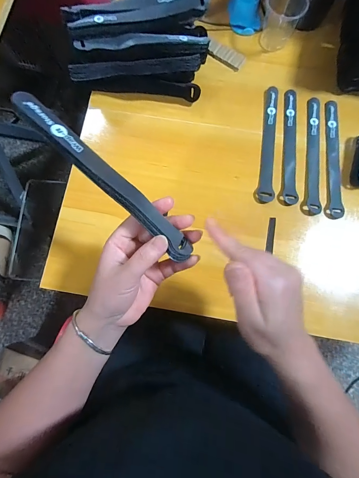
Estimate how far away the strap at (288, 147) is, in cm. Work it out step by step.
Edge pixels: (289, 90), (288, 206)
Physical span ≈ 18.4 cm
Span in pixels = √((289 − 288)² + (206 − 90)²) = 116 px
Focal length ≈ 260 px
Depth = focal length × physical span / span in pixels = 260 × 18.4 / 116 = 41.2 cm
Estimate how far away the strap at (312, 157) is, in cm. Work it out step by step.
Edge pixels: (309, 99), (311, 216)
Physical span ≈ 18.4 cm
Span in pixels = √((311 − 309)² + (216 − 99)²) = 117 px
Depth = focal length × physical span / span in pixels = 260 × 18.4 / 117 = 40.9 cm
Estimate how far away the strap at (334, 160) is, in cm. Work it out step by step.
Edge pixels: (333, 100), (335, 219)
Physical span ≈ 18.7 cm
Span in pixels = √((335 − 333)² + (219 − 100)²) = 119 px
Depth = focal length × physical span / span in pixels = 260 × 18.7 / 119 = 40.9 cm
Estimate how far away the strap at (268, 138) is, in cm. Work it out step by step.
Edge pixels: (268, 88), (264, 203)
Physical span ≈ 18.3 cm
Span in pixels = √((268 − 264)² + (203 − 88)²) = 115 px
Depth = focal length × physical span / span in pixels = 260 × 18.3 / 115 = 41.4 cm
